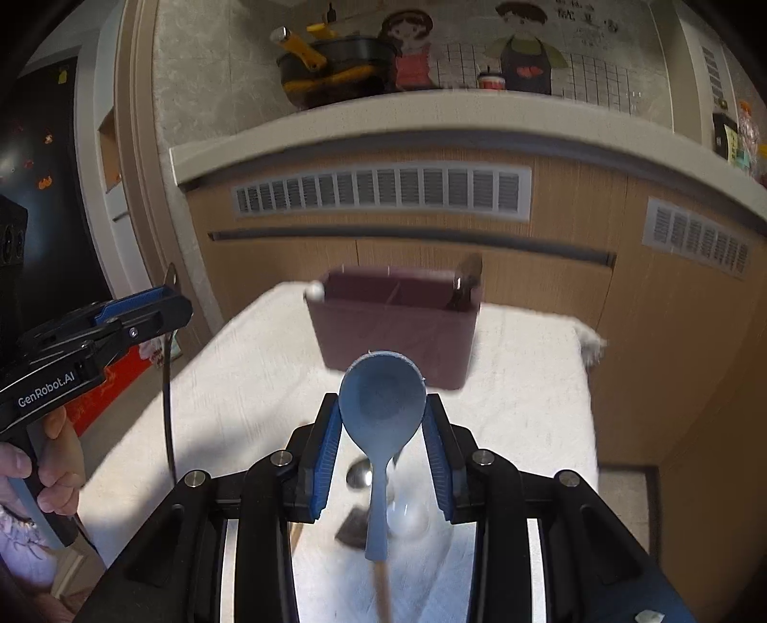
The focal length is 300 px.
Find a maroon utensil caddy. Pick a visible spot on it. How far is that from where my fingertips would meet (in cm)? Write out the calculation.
Where the fingertips would meet: pixel (384, 406), depth ≈ 12.9 cm
Maroon utensil caddy: pixel (396, 331), depth ≈ 29.7 cm
Forward = object depth - fingertip depth = 29.7 - 12.9 = 16.8 cm
Right of the fingertips ≈ 1.4 cm
Down from the fingertips ≈ -3.1 cm
Straight-line distance = √(forward² + right² + down²) = √(16.8² + 1.4² + (-3.1)²) = 17.1 cm
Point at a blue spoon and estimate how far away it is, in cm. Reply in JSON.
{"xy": [381, 407], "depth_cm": 11.2}
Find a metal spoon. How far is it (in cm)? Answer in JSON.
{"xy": [359, 476], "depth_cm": 24.6}
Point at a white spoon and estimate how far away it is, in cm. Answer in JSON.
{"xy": [407, 520], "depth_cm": 20.7}
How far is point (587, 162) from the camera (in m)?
0.289
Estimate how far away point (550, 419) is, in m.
0.271
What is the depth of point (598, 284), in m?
0.373
